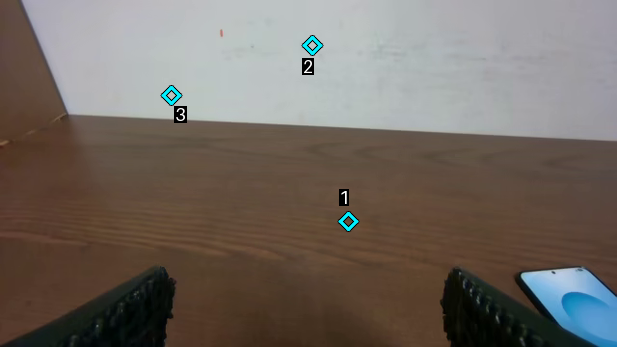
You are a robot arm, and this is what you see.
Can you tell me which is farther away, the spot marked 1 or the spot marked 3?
The spot marked 3
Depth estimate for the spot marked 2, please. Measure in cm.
~54.5 cm
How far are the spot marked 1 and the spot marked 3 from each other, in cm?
~44.9 cm
